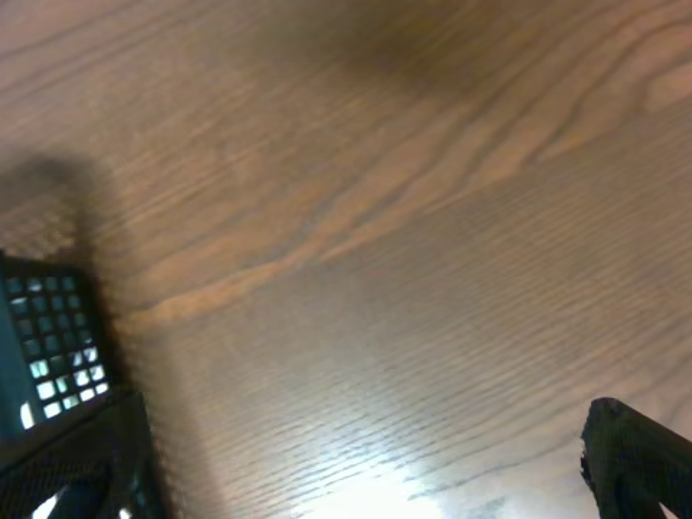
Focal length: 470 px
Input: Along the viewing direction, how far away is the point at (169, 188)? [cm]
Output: 32.1 cm
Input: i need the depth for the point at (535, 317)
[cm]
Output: 28.3 cm
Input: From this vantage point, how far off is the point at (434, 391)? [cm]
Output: 29.3 cm
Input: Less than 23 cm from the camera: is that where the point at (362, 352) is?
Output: no
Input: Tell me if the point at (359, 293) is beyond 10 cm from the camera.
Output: yes
